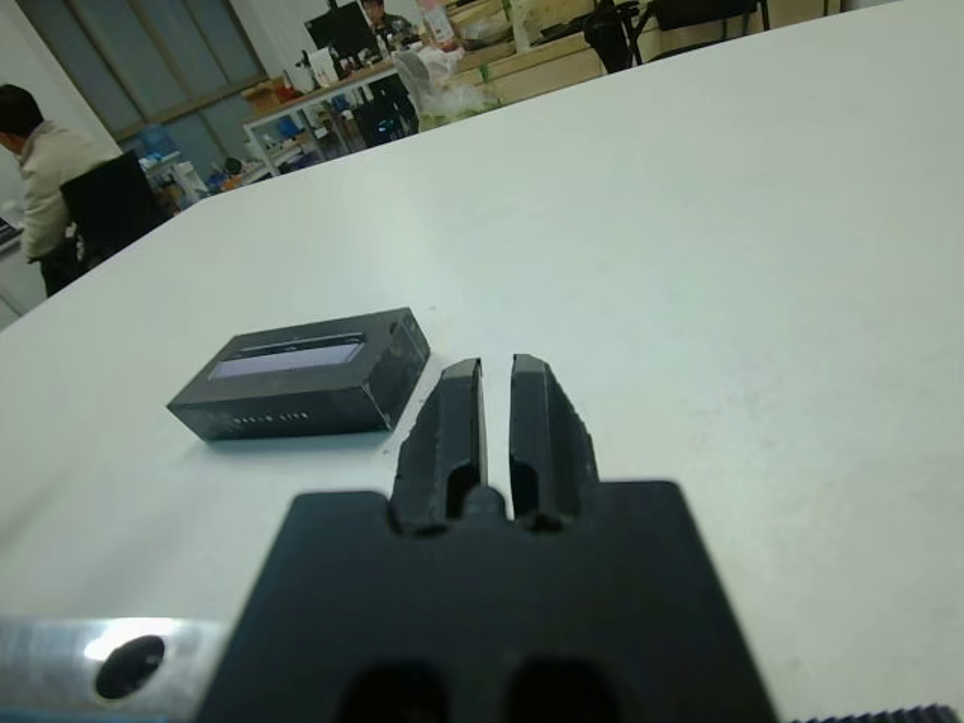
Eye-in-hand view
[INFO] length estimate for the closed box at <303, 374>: 12.2 centimeters
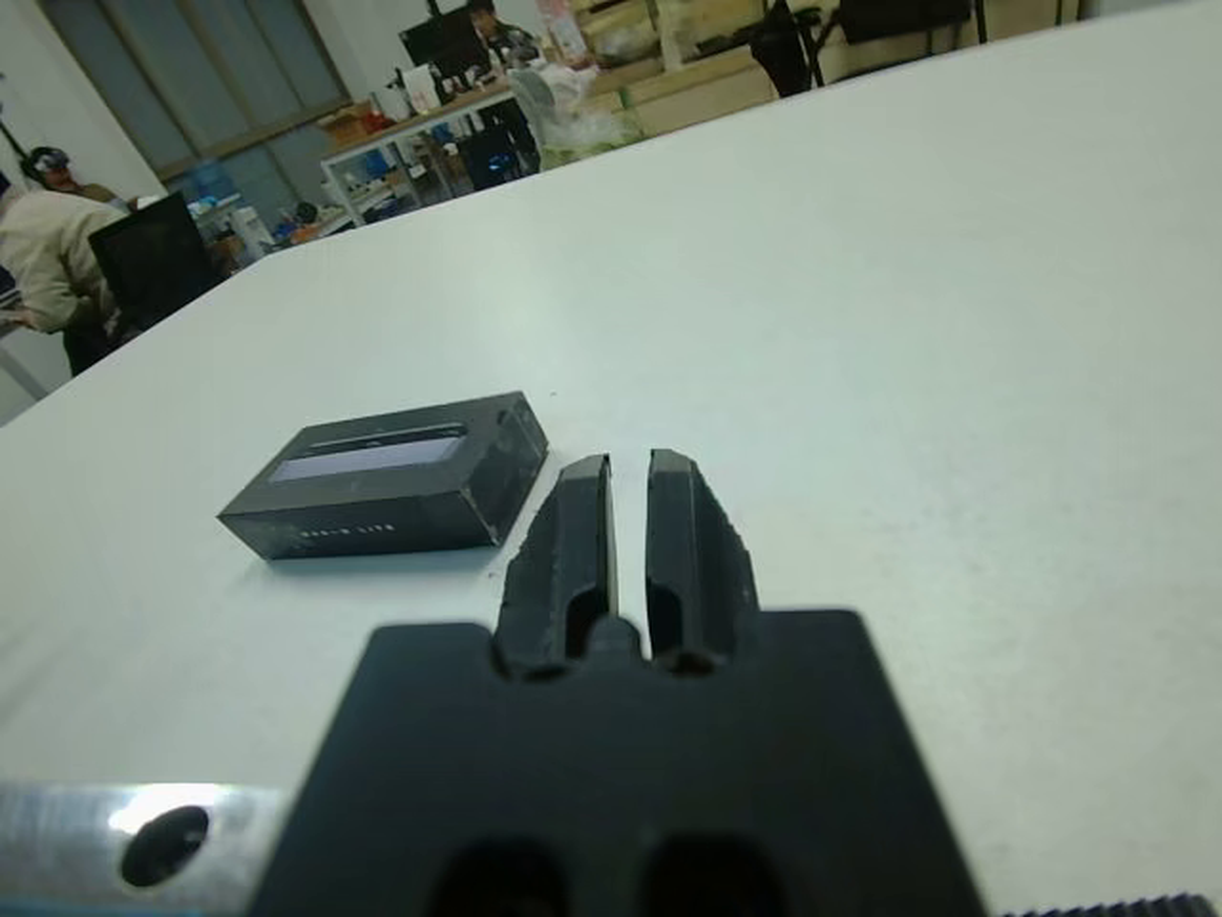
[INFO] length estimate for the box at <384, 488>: 12.3 centimeters
